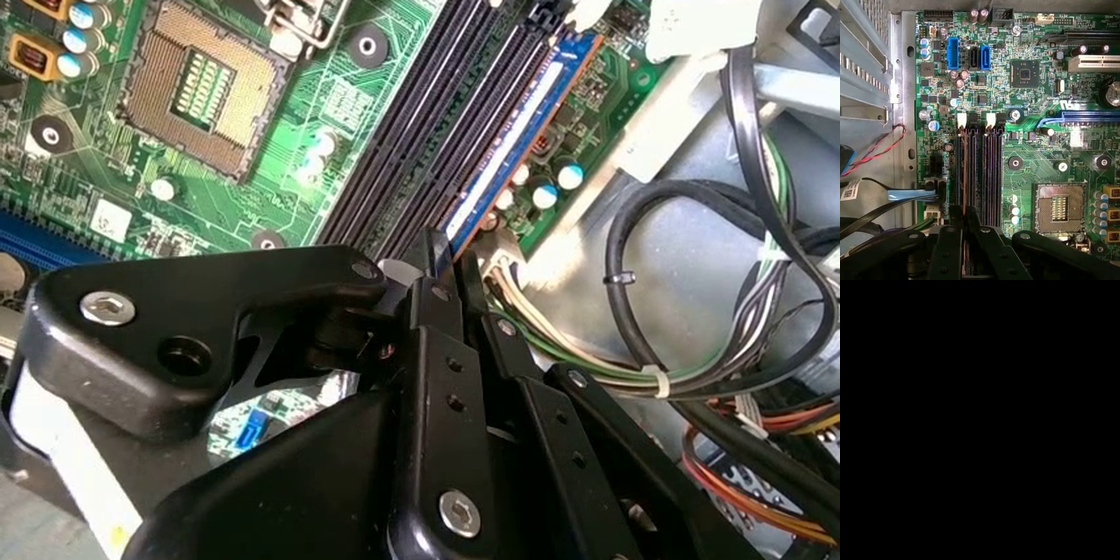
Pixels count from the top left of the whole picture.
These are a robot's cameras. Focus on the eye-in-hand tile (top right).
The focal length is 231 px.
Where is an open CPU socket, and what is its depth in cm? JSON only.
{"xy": [1060, 207], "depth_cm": 19.1}
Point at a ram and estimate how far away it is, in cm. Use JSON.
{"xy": [964, 169], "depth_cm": 17.5}
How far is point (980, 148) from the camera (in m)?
0.18
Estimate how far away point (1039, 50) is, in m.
0.18
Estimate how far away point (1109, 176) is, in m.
0.19
